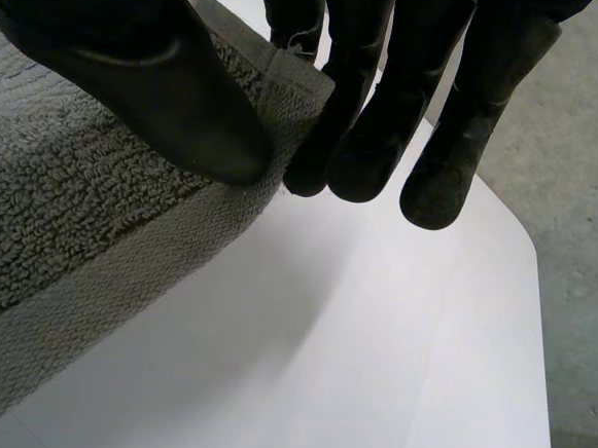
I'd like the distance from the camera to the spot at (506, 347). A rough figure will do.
around 0.34 m
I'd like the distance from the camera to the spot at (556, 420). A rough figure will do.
around 0.69 m
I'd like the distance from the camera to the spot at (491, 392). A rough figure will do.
around 0.29 m
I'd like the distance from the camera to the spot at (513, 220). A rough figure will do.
around 0.54 m
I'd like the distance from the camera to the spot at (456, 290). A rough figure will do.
around 0.33 m
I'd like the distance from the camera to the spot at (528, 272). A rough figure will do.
around 0.47 m
